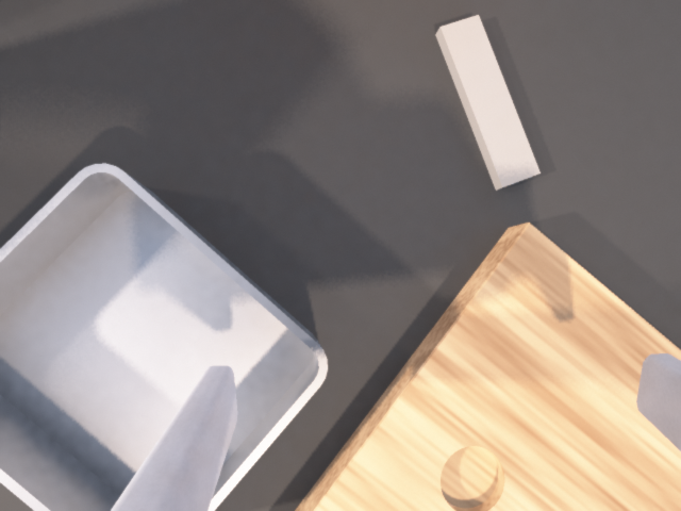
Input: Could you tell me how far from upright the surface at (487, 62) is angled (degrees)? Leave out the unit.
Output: 90
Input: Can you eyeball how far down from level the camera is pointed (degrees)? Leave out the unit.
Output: 82
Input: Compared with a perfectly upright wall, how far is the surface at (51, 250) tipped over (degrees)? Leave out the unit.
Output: 0
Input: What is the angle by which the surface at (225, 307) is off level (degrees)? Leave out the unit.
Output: 0
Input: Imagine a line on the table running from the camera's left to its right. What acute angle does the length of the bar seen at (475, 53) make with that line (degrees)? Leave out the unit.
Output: 69
